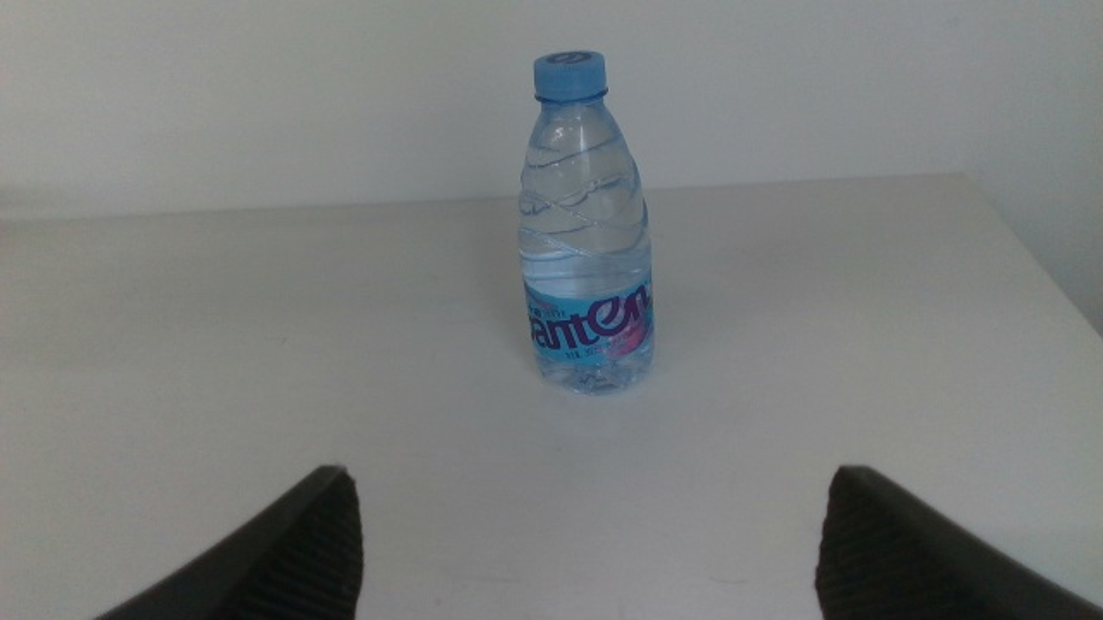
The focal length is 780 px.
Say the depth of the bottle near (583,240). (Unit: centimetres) 35.6 centimetres
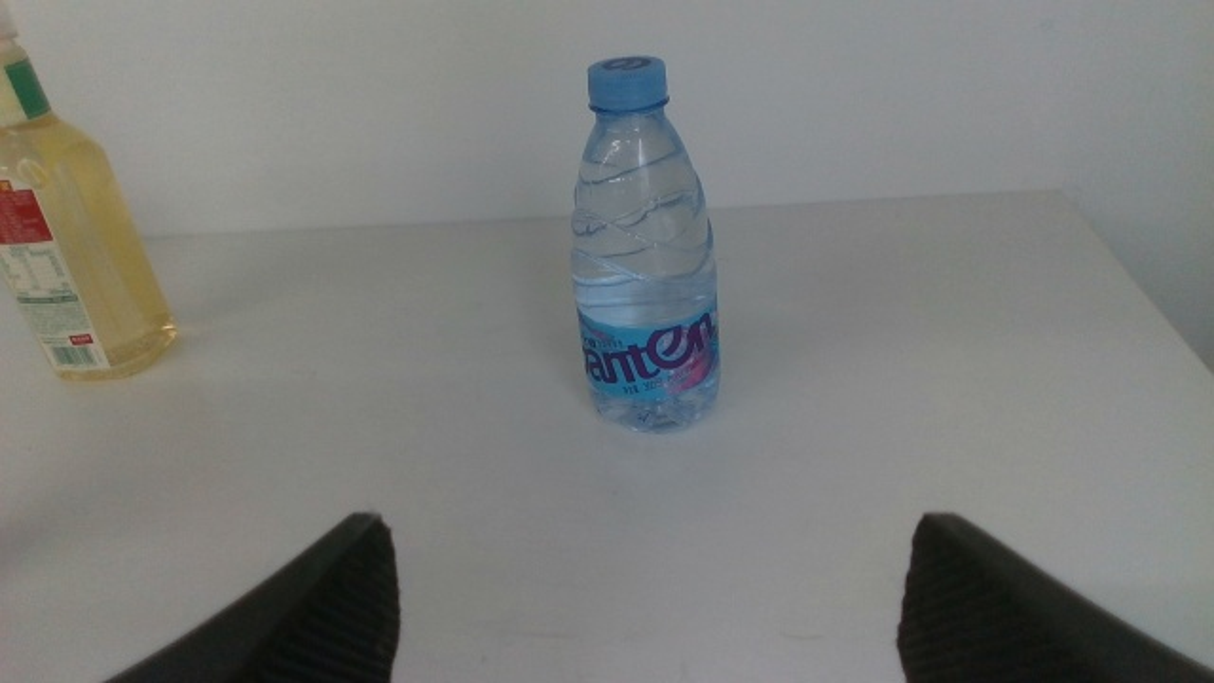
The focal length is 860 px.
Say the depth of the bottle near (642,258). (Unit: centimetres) 35.6 centimetres
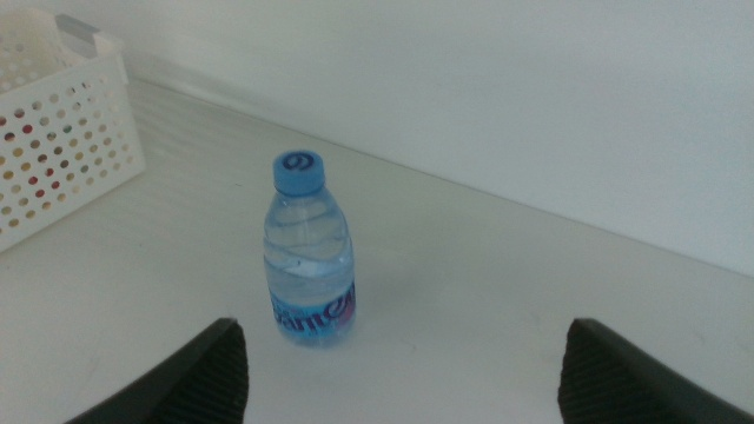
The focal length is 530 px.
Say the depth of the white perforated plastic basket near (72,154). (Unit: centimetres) 49.7 centimetres
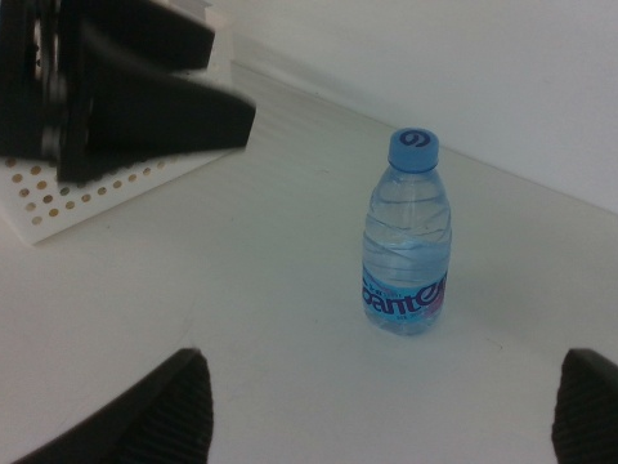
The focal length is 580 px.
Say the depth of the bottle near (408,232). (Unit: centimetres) 36.9 centimetres
